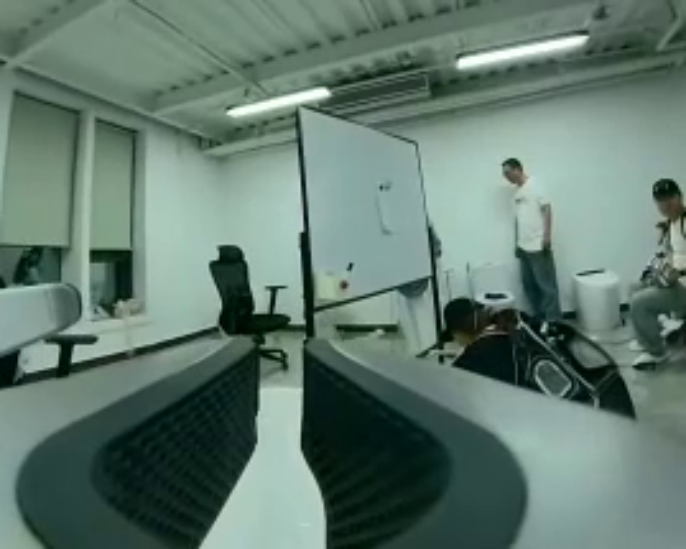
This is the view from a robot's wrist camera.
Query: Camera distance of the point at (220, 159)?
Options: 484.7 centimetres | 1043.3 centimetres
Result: 484.7 centimetres
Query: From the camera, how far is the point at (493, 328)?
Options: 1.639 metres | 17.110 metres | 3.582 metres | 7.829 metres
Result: 1.639 metres
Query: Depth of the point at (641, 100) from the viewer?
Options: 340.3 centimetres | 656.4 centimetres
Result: 340.3 centimetres
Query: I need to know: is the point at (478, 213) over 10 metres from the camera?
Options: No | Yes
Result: No
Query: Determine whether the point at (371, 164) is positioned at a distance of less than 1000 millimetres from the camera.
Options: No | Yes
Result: No
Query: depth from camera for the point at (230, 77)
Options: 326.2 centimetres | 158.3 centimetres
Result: 326.2 centimetres
